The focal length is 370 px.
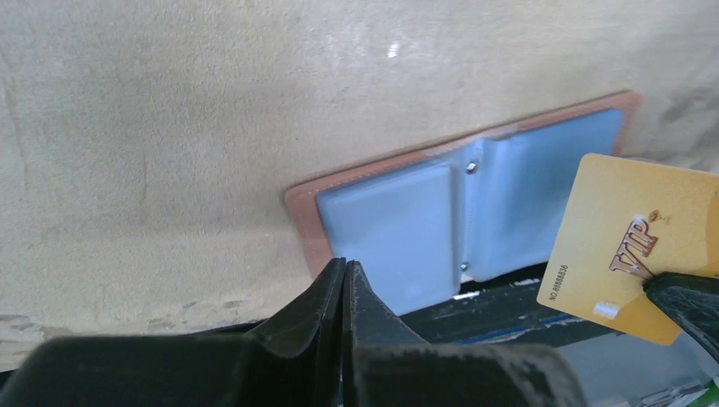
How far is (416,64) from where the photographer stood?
0.12 meters

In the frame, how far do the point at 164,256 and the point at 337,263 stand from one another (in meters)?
0.07

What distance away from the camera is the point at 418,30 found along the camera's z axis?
0.12 m

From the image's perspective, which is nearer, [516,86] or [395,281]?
[516,86]

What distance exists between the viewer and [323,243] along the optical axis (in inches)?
6.34

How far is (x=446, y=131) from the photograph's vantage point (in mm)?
148

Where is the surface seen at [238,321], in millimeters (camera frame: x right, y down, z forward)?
(-67, 61, 192)

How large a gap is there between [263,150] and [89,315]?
0.373 feet

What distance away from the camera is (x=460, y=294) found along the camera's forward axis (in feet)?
0.76

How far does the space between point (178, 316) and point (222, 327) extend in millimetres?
24

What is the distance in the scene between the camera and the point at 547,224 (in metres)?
0.20

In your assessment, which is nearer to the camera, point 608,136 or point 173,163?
point 173,163

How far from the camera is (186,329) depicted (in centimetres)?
18.4

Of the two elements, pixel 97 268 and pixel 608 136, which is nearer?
pixel 97 268

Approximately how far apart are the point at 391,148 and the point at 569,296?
10.3cm

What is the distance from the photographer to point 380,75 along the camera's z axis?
124 millimetres

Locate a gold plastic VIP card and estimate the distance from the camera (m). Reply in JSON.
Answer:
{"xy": [632, 246], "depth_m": 0.139}

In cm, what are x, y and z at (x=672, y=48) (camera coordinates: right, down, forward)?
(12.8, -6.6, 15.0)
